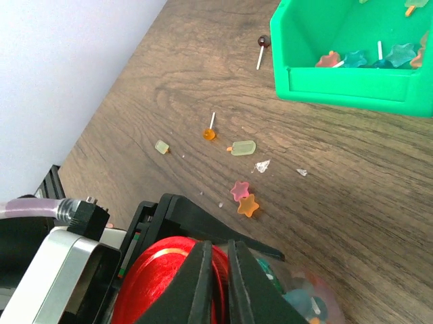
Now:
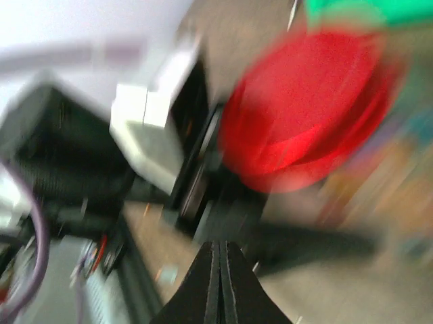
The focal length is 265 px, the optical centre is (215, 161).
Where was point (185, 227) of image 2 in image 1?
moved
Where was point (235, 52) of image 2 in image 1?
[203, 82]
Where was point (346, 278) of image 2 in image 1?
out of view
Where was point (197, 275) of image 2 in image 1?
on the gripper
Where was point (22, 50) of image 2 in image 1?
out of view
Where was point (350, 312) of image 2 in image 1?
out of view
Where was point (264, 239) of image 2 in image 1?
out of view
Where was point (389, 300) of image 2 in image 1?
out of view
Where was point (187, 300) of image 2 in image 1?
on the gripper
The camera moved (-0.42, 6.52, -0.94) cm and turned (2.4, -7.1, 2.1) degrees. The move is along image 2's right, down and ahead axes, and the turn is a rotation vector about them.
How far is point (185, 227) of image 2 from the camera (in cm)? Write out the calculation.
Match in image 1: it moved, so can't triangulate
Estimated depth ≈ 13.9 cm
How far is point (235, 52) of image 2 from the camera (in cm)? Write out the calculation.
Match in image 1: (203, 82)
Lens distortion: small
Corrected for the turn = (203, 82) rotated by (-2.4, 7.1, -2.1) degrees = (233, 94)
Disparity in y = 94 − 52 = 42 px
Pixels from centre = 94 − 161 = -67 px
Depth = (focal length × move down − pixels from centre × move ahead) / disparity = (265 × 6.52 − (-67) × (-0.94)) / 42 = (1727.8 − 62.98) / 42 = 1664.82 / 42 = 39.6 cm
